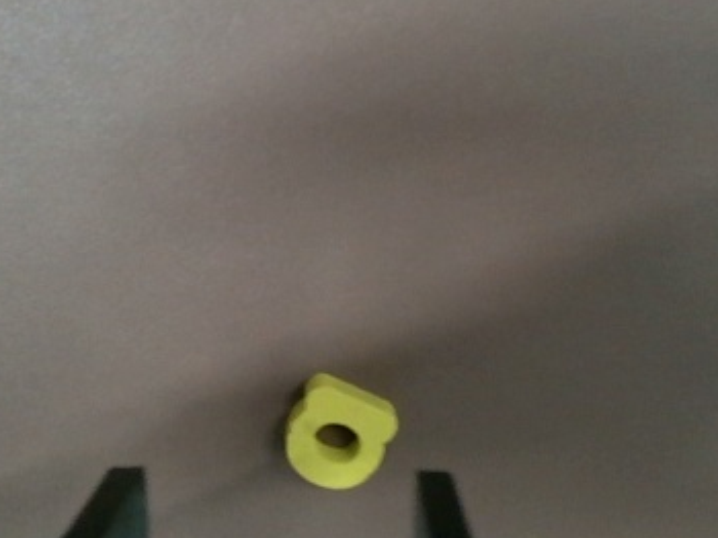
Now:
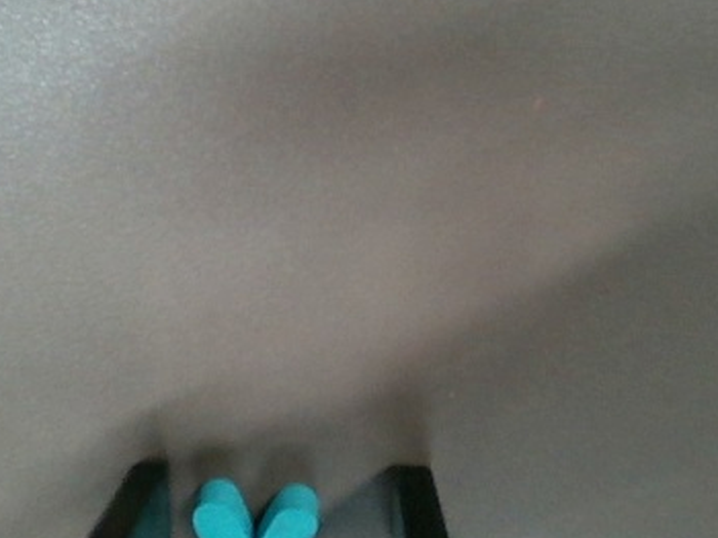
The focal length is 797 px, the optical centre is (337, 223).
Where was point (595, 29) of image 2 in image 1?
[656, 305]
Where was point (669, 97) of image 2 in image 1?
[698, 351]
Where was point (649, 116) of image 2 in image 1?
[684, 362]
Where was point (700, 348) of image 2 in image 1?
[701, 515]
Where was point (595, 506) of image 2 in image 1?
out of view
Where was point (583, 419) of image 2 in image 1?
out of view
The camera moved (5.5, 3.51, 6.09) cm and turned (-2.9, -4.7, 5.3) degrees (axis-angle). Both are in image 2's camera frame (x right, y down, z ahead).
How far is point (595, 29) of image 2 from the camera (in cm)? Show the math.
Match in image 1: (656, 305)
Lens distortion: small
Corrected for the turn = (656, 305) rotated by (2.9, 4.7, -5.3) degrees = (738, 233)
Shift in y = 233 - 29 = 204 px
Pixels from centre = 233 - 223 = 10 px
Depth = (focal length * move down - pixels from centre * move ahead) / shift = (797 * 3.51 - 10 * 6.09) / 204 = (2797.47 - 60.9) / 204 = 2736.57 / 204 = 13.4 cm
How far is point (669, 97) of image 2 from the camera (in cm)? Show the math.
Match in image 1: (698, 351)
Lens distortion: small
Corrected for the turn = (698, 351) rotated by (2.9, 4.7, -5.3) degrees = (786, 276)
Shift in y = 276 - 97 = 179 px
Pixels from centre = 276 - 223 = 53 px
Depth = (focal length * move down - pixels from centre * move ahead) / shift = (797 * 3.51 - 53 * 6.09) / 179 = (2797.47 - 322.77) / 179 = 2474.7 / 179 = 13.8 cm
